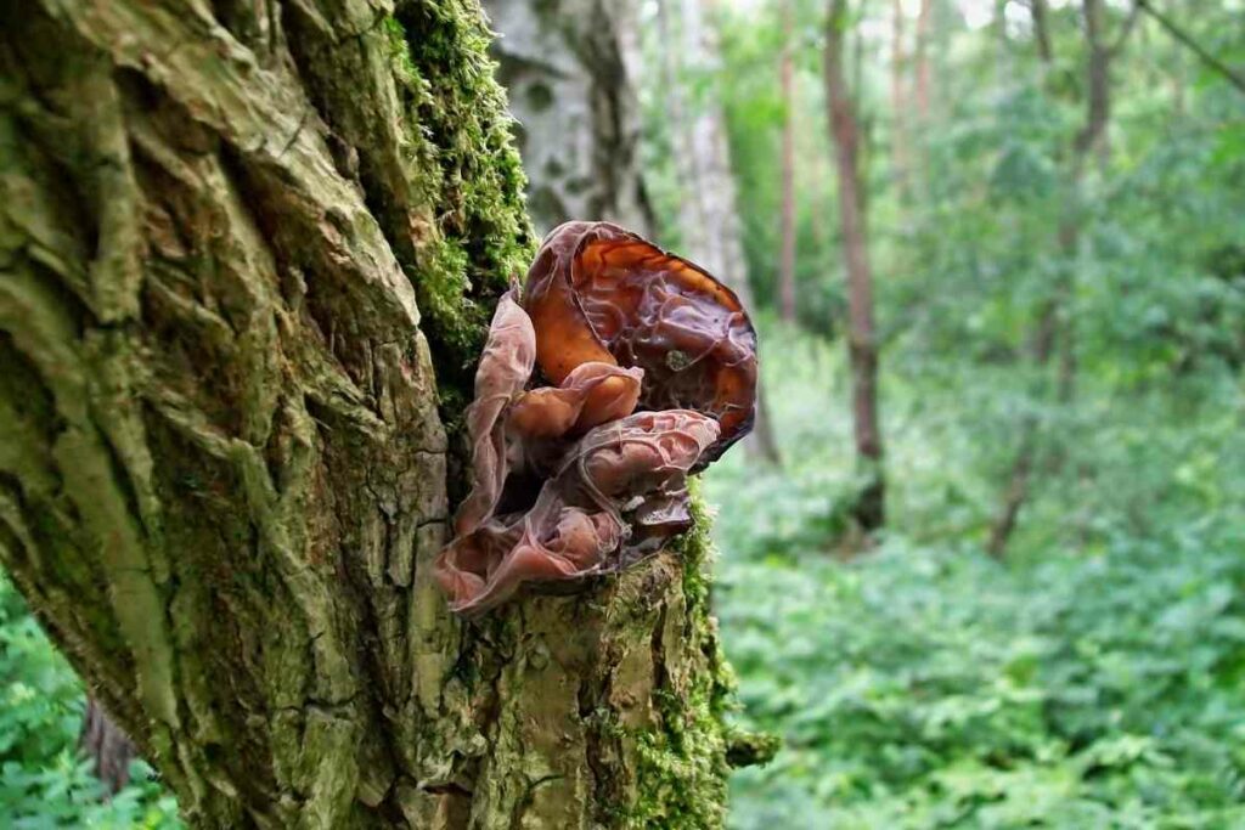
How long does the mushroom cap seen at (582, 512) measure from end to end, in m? It's about 0.065 m long.
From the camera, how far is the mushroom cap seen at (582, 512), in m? 0.303 m, roughly.
